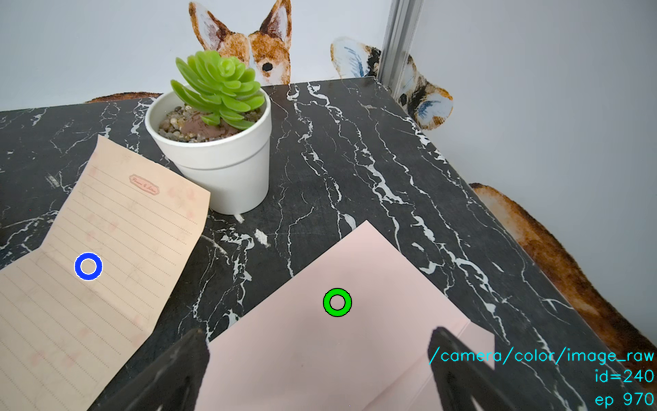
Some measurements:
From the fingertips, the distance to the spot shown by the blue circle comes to 20.1 centimeters.
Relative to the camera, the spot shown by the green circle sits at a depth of 17.9 centimeters.
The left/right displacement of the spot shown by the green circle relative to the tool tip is 1.3 centimeters to the right.
